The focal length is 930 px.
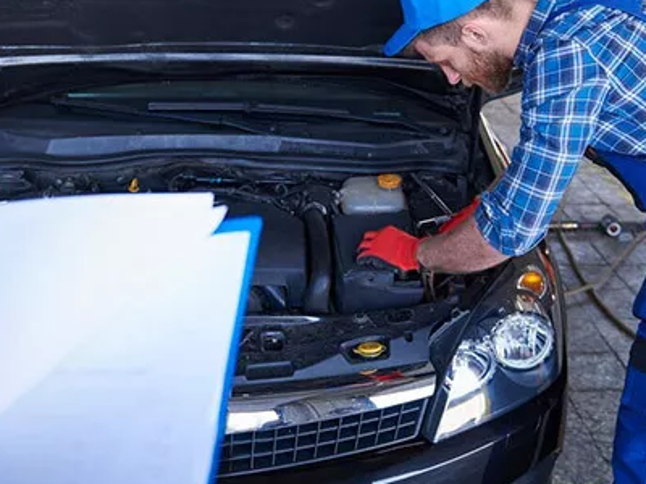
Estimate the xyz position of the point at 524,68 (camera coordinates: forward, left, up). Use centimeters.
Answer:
(230, -49, 42)

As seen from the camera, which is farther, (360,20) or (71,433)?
(360,20)

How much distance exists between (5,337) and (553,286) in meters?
1.76

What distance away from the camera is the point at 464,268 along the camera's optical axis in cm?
225

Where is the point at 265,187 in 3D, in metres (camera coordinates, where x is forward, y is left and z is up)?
(2.87, 0.18, 0.17)

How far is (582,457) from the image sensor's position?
3.12m

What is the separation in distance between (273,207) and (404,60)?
24.2 inches

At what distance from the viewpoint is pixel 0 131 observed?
279 cm

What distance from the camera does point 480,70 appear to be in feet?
7.52

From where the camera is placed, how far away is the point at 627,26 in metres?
2.12

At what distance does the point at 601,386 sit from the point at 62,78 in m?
2.23

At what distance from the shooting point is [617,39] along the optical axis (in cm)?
209

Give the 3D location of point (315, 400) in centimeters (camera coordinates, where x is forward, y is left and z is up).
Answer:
(202, 2, -34)

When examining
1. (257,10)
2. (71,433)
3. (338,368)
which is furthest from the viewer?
(257,10)

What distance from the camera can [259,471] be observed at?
2.04m

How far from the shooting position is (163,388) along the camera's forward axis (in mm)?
847

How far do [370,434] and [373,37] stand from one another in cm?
129

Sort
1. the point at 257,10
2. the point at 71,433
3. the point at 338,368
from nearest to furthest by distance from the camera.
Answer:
the point at 71,433, the point at 338,368, the point at 257,10

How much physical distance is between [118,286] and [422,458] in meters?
1.33

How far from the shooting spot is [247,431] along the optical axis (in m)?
1.99

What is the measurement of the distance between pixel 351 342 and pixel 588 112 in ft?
2.41

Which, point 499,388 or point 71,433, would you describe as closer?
point 71,433

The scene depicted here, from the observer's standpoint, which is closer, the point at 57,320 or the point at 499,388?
the point at 57,320
